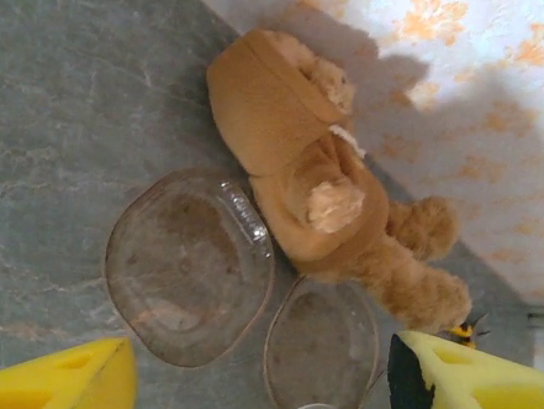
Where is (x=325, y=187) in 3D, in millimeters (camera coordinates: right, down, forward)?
(36, -12, 335)

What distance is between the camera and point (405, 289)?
0.418 metres

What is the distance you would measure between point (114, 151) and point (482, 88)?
1.079ft

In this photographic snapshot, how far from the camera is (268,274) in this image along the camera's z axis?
0.444 metres

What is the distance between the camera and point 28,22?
1.077ft

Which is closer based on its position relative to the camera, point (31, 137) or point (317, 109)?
point (31, 137)

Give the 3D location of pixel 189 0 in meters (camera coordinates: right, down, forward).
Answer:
(-0.075, -0.184, 0.426)

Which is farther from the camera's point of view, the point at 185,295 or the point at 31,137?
the point at 185,295

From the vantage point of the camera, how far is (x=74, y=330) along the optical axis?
329 millimetres

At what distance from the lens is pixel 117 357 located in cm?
8.2

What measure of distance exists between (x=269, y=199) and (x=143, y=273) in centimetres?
11.7

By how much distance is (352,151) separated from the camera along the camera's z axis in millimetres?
406

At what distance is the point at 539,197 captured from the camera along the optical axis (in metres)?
0.568

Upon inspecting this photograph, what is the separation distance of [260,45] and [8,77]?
0.185 metres

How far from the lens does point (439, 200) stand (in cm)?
50.1

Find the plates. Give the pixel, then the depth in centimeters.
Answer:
(185, 267), 39.2 centimeters

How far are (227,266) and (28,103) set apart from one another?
0.661 feet

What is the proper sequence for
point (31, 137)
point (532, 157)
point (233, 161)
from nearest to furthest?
point (31, 137), point (233, 161), point (532, 157)
